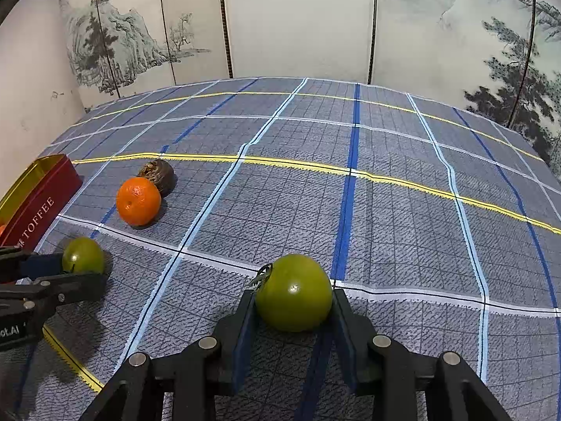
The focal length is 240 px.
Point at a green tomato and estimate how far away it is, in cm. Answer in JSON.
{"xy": [295, 297], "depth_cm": 9.7}
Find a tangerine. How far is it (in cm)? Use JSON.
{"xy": [138, 200], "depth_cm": 14.9}
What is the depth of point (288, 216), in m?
0.167
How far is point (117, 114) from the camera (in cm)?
40.1
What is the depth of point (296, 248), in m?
0.150
